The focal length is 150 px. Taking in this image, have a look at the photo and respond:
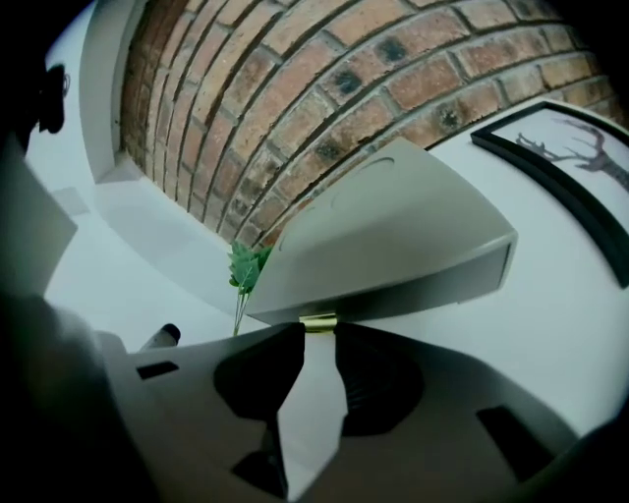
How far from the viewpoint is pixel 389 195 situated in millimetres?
99

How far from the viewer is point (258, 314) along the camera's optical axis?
14.5 cm

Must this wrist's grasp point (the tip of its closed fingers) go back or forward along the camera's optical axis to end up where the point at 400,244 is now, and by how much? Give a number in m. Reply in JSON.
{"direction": "back", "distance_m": 0.040}

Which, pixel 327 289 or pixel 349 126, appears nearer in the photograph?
pixel 327 289

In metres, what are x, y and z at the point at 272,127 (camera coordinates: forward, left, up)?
(0.192, 0.075, 0.196)

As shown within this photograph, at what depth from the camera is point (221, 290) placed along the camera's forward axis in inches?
15.68

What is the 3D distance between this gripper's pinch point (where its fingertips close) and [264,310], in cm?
5.5

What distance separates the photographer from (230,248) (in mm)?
456

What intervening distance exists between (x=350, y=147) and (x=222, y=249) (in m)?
0.466

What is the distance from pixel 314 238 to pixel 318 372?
12.3 centimetres

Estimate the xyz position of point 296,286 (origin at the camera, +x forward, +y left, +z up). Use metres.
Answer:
(0.122, 0.019, -0.031)

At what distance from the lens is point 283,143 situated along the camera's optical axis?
0.211 meters

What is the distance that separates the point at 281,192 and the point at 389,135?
0.700 ft

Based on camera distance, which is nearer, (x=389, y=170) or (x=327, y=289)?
(x=327, y=289)

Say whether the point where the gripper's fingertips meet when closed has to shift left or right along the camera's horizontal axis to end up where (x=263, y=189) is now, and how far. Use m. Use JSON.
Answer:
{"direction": "left", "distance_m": 0.107}

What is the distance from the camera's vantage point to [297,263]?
0.458 feet

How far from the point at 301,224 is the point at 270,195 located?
0.143 m

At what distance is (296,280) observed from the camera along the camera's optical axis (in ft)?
0.416

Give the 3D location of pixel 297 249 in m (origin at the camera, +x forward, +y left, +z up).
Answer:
(0.156, 0.023, 0.001)

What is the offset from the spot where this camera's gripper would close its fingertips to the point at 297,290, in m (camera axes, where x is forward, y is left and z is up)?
(0.012, 0.011, 0.020)

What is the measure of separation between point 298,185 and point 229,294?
38.2 centimetres

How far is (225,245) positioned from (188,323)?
10.56 inches

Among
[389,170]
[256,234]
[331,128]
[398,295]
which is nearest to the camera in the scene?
[398,295]

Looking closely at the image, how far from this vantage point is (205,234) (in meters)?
0.414

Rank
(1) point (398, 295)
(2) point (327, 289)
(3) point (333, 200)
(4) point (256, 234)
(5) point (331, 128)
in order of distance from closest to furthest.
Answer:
(1) point (398, 295) → (2) point (327, 289) → (3) point (333, 200) → (5) point (331, 128) → (4) point (256, 234)

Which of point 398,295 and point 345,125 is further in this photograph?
point 345,125

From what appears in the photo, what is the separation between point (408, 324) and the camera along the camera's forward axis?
8.2cm
